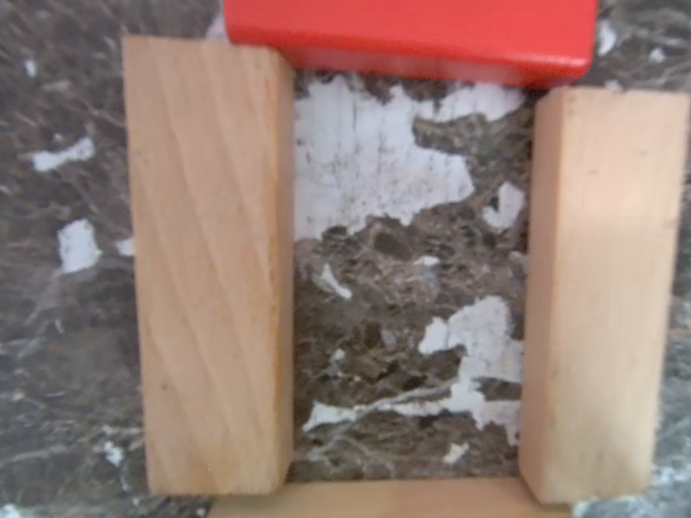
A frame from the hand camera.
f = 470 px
If I'm looking through this camera, how far away is the spot at x=280, y=65? Reply in plain English.

The spot at x=280, y=65 is at a depth of 8.5 centimeters.

how about the spot at x=483, y=274, is it farther than 18 centimeters from the camera

No

Judging from the image, how far is the spot at x=280, y=65 from the spot at x=483, y=274? Reply in plain English.

The real-world distance between the spot at x=280, y=65 and the spot at x=483, y=274 is approximately 5.3 centimeters.

What's the 3D distance the spot at x=274, y=328 to the spot at x=204, y=208? Reply in plain English.

Straight-line distance, the spot at x=274, y=328 to the spot at x=204, y=208: 2.2 centimeters.

Depth estimate for the spot at x=204, y=208, please. Reply in plain English.

The spot at x=204, y=208 sits 8.7 centimeters from the camera.

